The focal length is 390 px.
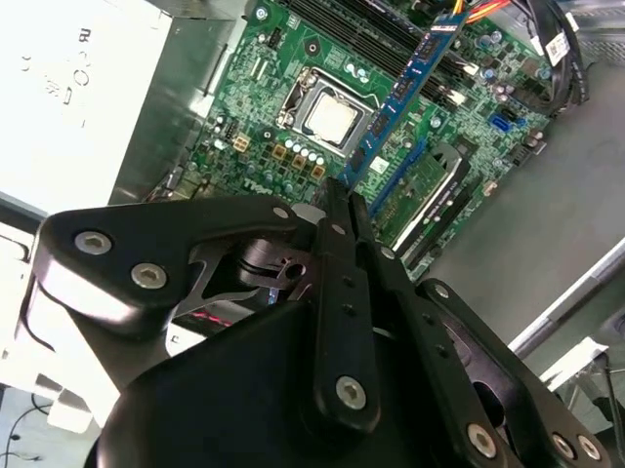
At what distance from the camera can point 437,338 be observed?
0.090m

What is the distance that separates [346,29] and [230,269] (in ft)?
0.765

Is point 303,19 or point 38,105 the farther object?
point 303,19

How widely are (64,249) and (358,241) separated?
0.092 metres

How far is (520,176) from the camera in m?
0.318

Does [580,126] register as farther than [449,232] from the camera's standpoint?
No

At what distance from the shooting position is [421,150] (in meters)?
0.307

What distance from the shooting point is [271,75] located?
0.297m

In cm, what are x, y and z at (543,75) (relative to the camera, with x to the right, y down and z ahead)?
(17.5, -11.7, 28.8)

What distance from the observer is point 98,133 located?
0.175 m

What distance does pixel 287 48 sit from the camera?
0.287 m

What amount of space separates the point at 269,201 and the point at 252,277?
0.024 m

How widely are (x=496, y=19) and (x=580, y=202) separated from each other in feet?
0.471

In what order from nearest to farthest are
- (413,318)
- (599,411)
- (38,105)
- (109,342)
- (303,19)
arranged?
1. (109,342)
2. (413,318)
3. (38,105)
4. (303,19)
5. (599,411)

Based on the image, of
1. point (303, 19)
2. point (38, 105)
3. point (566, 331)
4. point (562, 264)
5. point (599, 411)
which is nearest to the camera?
point (38, 105)

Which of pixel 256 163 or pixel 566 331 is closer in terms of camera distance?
pixel 566 331

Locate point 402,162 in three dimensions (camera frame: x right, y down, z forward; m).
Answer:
(0.077, -0.058, 0.324)

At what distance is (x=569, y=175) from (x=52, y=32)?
1.034ft

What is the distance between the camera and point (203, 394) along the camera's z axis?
61 mm

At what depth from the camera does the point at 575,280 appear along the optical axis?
8.93 inches

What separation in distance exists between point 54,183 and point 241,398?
175 millimetres

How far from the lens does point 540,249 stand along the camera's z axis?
268mm

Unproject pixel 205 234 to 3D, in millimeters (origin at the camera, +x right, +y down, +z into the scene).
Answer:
(-25, 1, 92)
